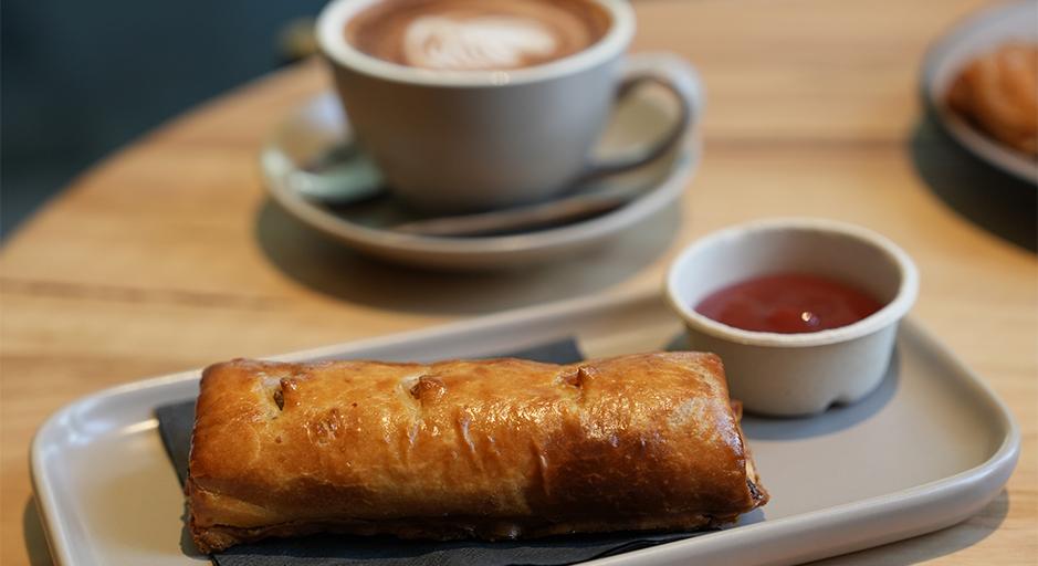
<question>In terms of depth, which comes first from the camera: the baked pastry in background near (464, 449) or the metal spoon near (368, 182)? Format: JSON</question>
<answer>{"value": "baked pastry in background"}</answer>
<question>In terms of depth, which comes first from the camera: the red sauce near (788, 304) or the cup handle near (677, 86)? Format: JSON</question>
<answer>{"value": "red sauce"}</answer>
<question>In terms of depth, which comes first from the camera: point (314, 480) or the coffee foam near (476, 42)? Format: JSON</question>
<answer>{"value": "point (314, 480)"}</answer>
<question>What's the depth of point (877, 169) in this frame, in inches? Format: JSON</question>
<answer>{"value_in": 25.2}</answer>
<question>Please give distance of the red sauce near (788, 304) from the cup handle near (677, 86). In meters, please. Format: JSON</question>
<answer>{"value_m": 0.118}</answer>
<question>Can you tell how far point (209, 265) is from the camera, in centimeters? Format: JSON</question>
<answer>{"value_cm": 59.0}</answer>
